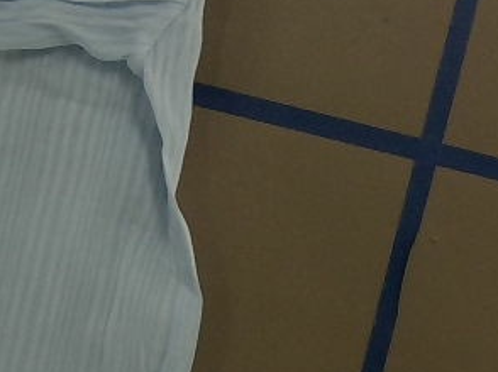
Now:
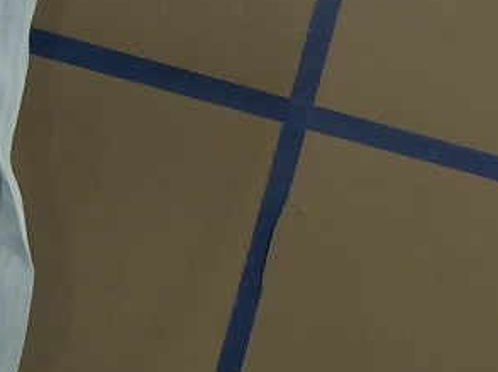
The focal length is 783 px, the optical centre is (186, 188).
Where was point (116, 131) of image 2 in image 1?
[267, 171]
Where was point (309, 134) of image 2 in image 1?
[438, 169]
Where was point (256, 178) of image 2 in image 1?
[392, 211]
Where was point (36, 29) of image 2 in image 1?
[198, 84]
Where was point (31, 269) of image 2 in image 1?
[199, 297]
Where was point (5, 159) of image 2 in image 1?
[173, 200]
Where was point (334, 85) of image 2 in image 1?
[460, 125]
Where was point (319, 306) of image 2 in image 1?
[449, 326]
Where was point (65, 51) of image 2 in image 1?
[223, 102]
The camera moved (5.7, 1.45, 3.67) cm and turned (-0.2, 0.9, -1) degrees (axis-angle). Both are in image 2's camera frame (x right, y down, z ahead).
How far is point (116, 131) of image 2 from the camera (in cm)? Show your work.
In image 1: (267, 171)
Lens distortion: small
Without the rotation = (267, 171) rotated by (0.2, -0.9, 1) degrees = (255, 170)
Shift in x = 255 − 116 = 139 px
Pixels from centre = 255 − 186 = 69 px
Depth = (focal length × move right − pixels from centre × move ahead) ÷ shift = (783 × 5.7 − 69 × 3.67) ÷ 139 = (4463.1 − 253.23) ÷ 139 = 4209.87 ÷ 139 = 30.3 cm
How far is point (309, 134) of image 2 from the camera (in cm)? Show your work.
In image 1: (438, 169)
Lens distortion: small
Without the rotation = (438, 169) rotated by (0.2, -0.9, 1) degrees = (425, 171)
Shift in x = 425 − 309 = 116 px
Pixels from centre = 425 − 186 = 239 px
Depth = (focal length × move right − pixels from centre × move ahead) ÷ shift = (783 × 5.7 − 239 × 3.67) ÷ 116 = (4463.1 − 877.13) ÷ 116 = 3585.97 ÷ 116 = 30.9 cm
